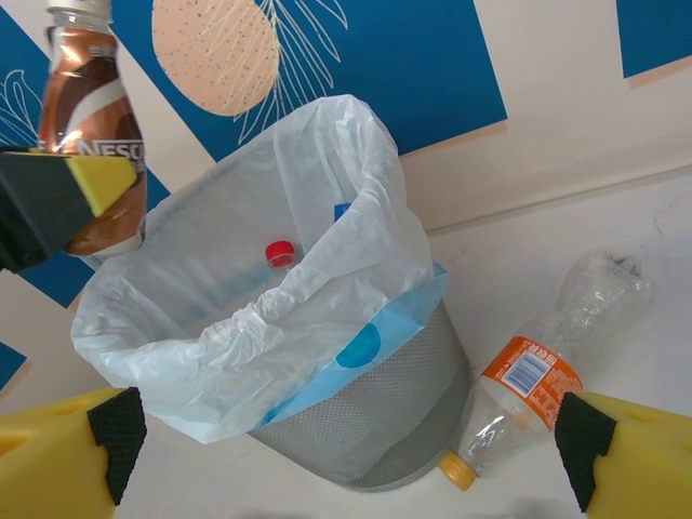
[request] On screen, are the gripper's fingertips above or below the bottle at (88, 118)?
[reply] In the image, the gripper's fingertips are below the bottle at (88, 118).
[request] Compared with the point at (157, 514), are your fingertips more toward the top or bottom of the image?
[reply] The fingertips are nearer the top of the image than the point at (157, 514).
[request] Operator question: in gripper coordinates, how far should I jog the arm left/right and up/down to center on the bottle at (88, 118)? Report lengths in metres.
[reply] The in-plane displacement from the gripper axis to the bottle at (88, 118) amounts to 0.157 metres to the left and 0.034 metres up.
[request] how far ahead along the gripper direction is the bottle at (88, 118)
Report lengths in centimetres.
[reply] Along the tool axis, the bottle at (88, 118) sits beyond the tool tip by 19.4 centimetres.
